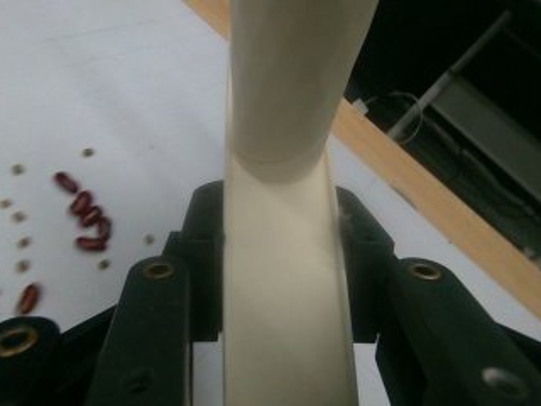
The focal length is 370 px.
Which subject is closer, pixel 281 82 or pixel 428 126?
pixel 281 82

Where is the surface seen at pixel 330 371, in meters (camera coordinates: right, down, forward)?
(0.012, 0.033, 0.073)

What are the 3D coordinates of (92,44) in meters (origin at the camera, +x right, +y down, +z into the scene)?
(-0.140, -0.124, 0.277)

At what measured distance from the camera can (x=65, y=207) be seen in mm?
194

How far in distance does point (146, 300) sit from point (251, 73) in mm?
50

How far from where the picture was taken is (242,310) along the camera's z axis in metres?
0.08

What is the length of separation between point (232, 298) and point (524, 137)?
1589 millimetres

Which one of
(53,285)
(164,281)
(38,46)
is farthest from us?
(38,46)

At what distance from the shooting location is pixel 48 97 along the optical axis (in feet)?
0.76

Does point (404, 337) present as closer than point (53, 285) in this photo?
Yes

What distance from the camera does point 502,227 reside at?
67.62 inches

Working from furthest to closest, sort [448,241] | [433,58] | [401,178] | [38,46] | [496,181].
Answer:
[496,181], [433,58], [401,178], [448,241], [38,46]

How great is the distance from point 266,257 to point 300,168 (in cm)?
2.6

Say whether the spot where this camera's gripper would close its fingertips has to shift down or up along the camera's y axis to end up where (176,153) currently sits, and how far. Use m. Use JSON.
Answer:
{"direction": "up", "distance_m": 0.041}

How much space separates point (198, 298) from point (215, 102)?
24.4cm

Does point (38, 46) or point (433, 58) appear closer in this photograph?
point (38, 46)

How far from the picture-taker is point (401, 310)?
0.219ft

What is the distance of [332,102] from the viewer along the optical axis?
0.279 ft

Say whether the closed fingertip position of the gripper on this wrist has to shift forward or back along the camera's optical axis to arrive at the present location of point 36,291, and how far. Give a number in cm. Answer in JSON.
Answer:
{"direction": "forward", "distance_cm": 5.2}

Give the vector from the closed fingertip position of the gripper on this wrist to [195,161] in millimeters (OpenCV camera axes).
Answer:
(-52, -35, 139)

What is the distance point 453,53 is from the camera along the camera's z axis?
4.632ft

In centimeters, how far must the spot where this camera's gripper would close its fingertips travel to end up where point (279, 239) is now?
2.6

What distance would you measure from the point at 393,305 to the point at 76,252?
6.53 inches

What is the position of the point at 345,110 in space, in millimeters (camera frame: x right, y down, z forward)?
(79, -98, 400)

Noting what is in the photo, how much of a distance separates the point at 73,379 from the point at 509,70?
158.3cm

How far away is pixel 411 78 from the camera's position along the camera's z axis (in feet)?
5.14

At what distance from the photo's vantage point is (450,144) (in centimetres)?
176.0
